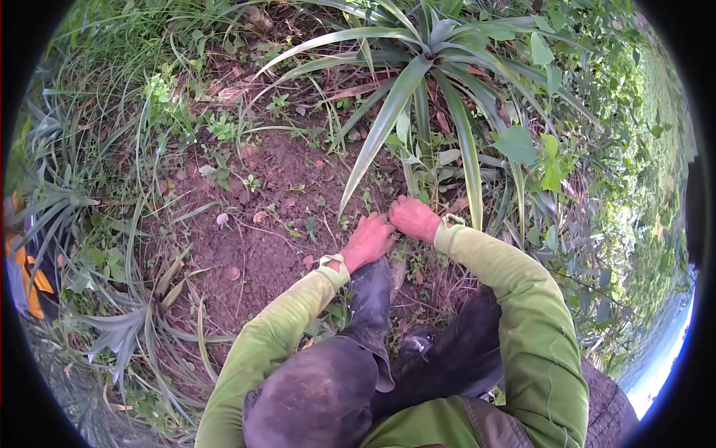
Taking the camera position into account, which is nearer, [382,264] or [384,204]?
[382,264]

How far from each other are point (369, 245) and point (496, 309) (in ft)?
0.95

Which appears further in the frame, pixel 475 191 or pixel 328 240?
pixel 328 240

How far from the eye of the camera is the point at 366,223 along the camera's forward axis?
0.53m

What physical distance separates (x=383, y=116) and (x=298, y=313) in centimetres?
36.3

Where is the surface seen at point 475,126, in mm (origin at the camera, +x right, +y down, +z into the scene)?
(384, -276, 617)

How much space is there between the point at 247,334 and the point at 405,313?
1.486 ft

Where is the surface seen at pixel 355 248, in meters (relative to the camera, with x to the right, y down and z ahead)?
(0.001, 0.073, 0.475)

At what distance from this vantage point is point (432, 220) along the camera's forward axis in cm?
46.2

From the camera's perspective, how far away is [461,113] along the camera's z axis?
0.48 meters

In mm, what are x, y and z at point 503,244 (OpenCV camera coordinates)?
(251, 53, 325)

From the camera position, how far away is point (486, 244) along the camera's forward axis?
345 mm

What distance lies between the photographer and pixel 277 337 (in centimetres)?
33.1

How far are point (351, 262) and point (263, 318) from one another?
0.20 meters

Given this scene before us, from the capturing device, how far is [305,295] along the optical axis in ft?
1.27

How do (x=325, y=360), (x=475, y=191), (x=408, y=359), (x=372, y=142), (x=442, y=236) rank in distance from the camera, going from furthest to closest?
(x=408, y=359) → (x=475, y=191) → (x=442, y=236) → (x=372, y=142) → (x=325, y=360)

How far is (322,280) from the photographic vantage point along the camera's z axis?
41.7 centimetres

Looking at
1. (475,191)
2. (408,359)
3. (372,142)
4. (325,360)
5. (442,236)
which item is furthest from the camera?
(408,359)

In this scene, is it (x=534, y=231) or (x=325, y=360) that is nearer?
(x=325, y=360)

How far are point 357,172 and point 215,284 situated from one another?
0.49 m

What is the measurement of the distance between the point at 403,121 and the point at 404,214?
211 mm

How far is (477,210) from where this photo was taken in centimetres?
47.2

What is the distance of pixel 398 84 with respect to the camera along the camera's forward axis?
0.36m
